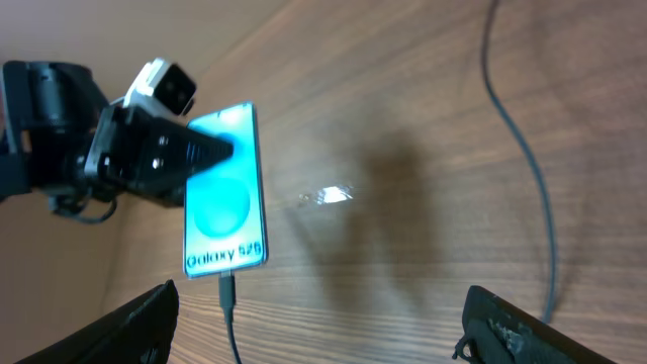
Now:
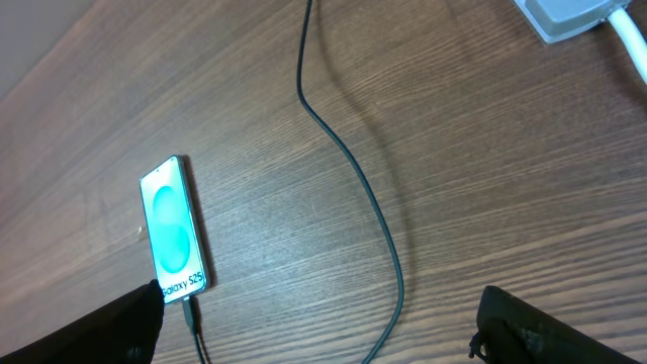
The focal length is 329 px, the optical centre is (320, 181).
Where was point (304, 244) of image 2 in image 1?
[467, 249]
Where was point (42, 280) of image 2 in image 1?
hidden
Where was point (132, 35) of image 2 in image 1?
[326, 26]
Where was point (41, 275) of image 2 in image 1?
hidden
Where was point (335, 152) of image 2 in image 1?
[523, 166]
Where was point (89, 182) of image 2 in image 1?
[264, 147]
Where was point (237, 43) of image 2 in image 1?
[431, 43]
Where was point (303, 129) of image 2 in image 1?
[490, 137]
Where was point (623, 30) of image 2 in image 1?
out of view
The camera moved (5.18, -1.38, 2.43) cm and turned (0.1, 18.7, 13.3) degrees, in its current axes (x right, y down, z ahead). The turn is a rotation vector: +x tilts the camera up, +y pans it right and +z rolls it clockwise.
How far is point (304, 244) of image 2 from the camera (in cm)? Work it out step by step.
Match in image 1: (467, 249)
Lens distortion: small
Corrected for the turn = (467, 249) rotated by (-0.1, -18.7, -13.3) degrees = (362, 223)
Shift in x = 362 - 304 = 58 px
Pixels from centre = 362 - 320 = 42 px
Depth = (focal length * move right - pixels from centre * move ahead) / shift = (329 * 5.18 - 42 * 2.43) / 58 = (1704.22 - 102.06) / 58 = 1602.16 / 58 = 27.6 cm
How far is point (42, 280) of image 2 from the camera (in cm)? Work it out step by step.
Match in image 1: hidden, so can't triangulate
Estimated depth ~ 45.4 cm
